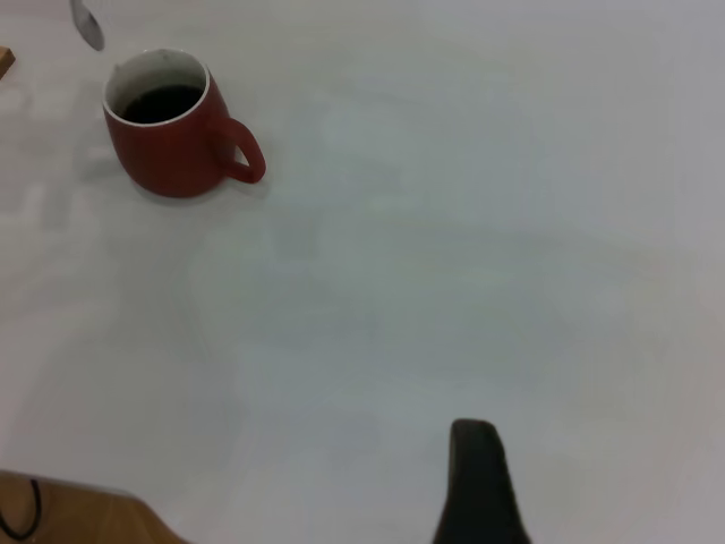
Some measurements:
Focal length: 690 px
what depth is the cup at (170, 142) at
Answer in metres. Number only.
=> 0.512
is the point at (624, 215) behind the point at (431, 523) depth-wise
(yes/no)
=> yes
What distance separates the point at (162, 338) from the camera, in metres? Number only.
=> 0.513
